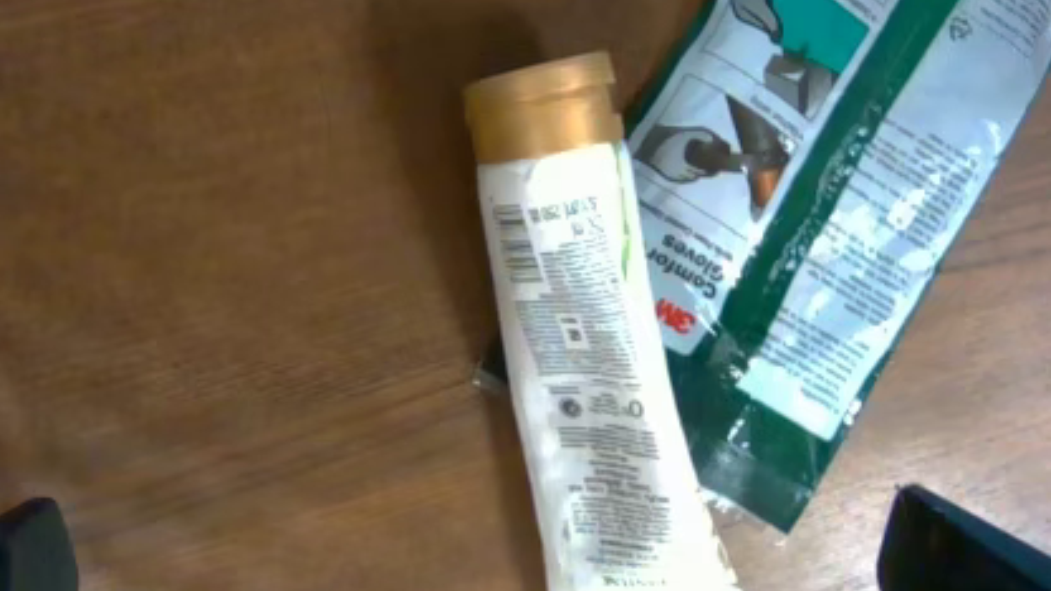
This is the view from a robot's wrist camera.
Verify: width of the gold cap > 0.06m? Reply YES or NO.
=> NO.
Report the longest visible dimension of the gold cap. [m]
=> 0.043m.
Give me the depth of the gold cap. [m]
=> 0.240m.
